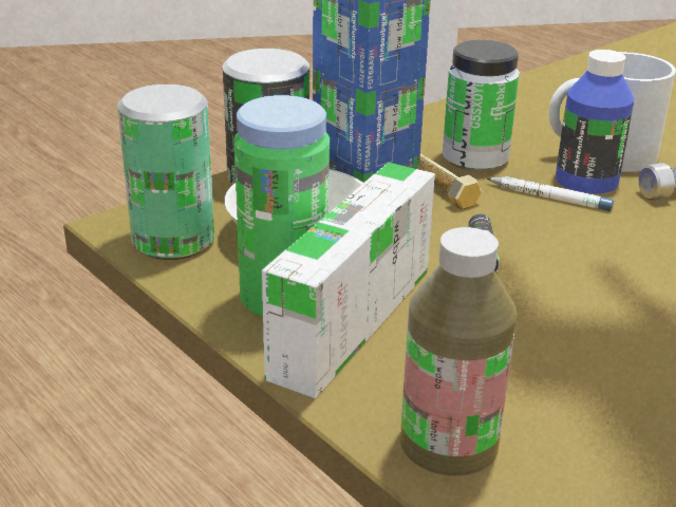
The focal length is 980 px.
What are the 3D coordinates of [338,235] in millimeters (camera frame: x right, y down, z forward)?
(0, -12, 626)

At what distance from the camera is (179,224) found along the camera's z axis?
74.0 centimetres

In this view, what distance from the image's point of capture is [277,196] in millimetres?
634

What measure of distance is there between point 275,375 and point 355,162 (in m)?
0.26

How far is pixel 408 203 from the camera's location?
0.67m

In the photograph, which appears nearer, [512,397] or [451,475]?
[451,475]

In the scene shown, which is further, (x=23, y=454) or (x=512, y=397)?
(x=23, y=454)

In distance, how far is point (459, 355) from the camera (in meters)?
0.52

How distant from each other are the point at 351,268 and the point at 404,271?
0.10 meters

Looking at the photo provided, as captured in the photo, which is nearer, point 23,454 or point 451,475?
point 451,475

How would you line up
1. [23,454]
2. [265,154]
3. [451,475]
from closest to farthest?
1. [451,475]
2. [265,154]
3. [23,454]

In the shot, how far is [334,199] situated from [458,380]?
32.3 centimetres

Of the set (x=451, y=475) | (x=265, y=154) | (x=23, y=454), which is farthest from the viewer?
(x=23, y=454)

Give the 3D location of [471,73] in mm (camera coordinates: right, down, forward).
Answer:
(117, -157, 856)

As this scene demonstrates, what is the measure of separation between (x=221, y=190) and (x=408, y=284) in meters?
0.23

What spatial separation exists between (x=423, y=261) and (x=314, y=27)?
22.5 centimetres

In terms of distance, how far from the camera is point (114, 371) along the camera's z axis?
1790 mm

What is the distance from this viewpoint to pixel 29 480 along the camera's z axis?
1.55 m

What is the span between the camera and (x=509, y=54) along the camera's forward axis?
860 mm

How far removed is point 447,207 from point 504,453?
307mm

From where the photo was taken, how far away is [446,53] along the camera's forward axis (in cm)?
245.4

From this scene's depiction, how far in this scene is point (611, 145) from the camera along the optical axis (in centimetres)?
84.6

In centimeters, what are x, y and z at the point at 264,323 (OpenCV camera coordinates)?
(-4.6, 4.4, 60.9)
